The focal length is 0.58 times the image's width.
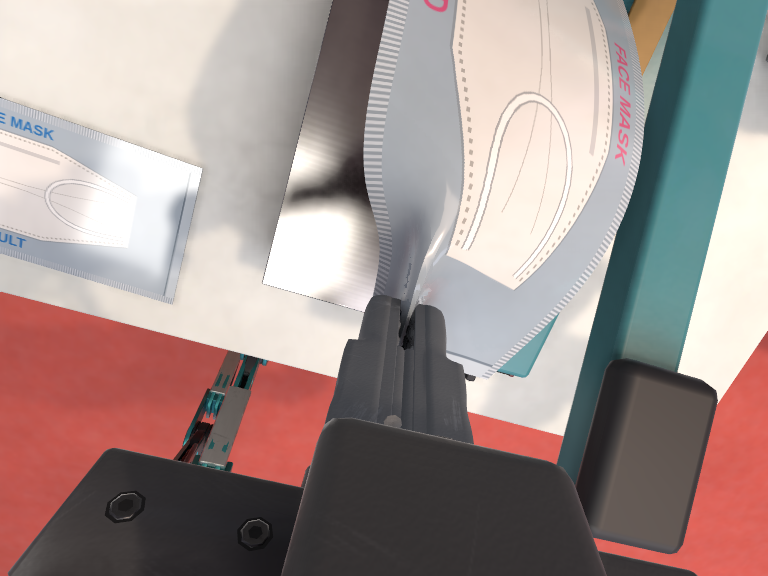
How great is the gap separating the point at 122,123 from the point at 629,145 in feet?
1.150

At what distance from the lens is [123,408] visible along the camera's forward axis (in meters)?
1.434

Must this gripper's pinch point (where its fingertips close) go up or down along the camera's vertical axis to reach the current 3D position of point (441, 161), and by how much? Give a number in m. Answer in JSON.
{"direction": "up", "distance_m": 0.054}

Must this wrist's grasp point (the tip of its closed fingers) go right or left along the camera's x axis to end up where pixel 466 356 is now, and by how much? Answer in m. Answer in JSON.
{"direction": "right", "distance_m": 0.030}

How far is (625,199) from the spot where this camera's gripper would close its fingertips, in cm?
11.5

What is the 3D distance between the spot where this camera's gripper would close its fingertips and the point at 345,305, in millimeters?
192

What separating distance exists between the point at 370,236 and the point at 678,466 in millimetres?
222

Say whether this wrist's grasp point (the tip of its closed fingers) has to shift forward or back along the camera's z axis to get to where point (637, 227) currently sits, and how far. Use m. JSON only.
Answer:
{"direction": "forward", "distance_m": 0.053}

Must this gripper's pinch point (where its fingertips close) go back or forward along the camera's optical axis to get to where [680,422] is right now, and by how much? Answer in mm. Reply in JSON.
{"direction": "forward", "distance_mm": 27}

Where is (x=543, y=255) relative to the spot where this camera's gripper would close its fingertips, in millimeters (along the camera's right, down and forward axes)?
(55, -28, 12)

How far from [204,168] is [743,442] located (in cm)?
197.7

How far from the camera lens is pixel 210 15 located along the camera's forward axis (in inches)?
12.83

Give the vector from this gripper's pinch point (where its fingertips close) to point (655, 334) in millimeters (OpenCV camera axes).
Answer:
(117, 5, 46)

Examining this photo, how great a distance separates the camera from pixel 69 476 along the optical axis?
1.519 m

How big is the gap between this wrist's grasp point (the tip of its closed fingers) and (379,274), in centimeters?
2.3

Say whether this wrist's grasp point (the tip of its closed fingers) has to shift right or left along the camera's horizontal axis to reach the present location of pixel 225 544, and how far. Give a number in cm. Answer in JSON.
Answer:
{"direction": "left", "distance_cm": 2.6}

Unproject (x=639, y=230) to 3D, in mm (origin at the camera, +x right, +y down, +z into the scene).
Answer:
(118, -27, 208)

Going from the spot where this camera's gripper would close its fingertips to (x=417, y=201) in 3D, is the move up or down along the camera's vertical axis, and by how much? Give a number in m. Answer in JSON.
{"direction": "up", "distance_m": 0.043}

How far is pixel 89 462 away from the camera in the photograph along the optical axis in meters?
1.502

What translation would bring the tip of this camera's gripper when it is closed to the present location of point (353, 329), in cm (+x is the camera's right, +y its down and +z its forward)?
(-3.3, 2.3, 26.2)
